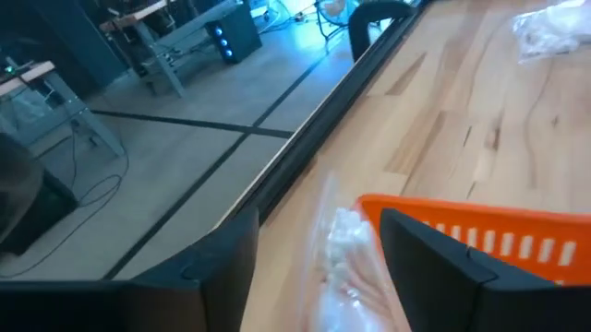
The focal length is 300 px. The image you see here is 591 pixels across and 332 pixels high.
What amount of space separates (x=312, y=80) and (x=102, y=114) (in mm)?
2815

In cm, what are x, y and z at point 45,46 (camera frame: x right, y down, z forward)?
(-290.1, -141.1, 341.0)

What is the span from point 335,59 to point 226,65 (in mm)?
1478

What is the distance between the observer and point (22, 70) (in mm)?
2392

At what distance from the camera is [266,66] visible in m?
3.00

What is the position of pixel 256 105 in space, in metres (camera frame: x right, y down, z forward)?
(-0.332, -0.510, 2.412)

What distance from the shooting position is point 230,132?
2239 mm

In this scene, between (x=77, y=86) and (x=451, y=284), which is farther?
(x=77, y=86)

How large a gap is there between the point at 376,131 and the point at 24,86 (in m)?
3.19

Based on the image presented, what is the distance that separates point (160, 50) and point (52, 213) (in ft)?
5.75

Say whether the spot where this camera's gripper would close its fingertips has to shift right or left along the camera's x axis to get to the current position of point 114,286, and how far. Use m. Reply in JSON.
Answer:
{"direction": "left", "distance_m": 0.031}

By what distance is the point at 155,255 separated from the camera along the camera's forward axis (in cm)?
152.7

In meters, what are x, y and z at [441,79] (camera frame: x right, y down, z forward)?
(0.156, -0.097, 0.322)

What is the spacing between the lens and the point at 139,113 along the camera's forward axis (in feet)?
10.62

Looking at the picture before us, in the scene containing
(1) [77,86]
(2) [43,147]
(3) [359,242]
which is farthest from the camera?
(1) [77,86]

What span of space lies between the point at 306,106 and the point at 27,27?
11.295 ft

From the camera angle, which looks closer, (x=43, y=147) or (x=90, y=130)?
(x=90, y=130)

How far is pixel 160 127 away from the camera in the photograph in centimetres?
276.1

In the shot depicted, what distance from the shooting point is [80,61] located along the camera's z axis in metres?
3.68

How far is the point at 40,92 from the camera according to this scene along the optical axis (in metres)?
2.51

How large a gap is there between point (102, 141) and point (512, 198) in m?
3.34

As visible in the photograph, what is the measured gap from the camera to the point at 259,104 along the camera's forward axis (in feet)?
7.90

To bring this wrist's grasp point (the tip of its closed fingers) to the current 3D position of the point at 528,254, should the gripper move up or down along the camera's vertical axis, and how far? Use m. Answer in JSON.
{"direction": "down", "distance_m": 0.019}

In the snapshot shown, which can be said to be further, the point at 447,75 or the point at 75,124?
the point at 75,124

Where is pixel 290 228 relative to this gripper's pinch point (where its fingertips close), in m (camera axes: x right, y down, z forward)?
(-0.016, 0.028, 0.129)

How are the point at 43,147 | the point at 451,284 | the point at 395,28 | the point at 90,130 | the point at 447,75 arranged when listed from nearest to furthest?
the point at 451,284
the point at 447,75
the point at 395,28
the point at 90,130
the point at 43,147

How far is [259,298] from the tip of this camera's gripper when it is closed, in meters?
0.12
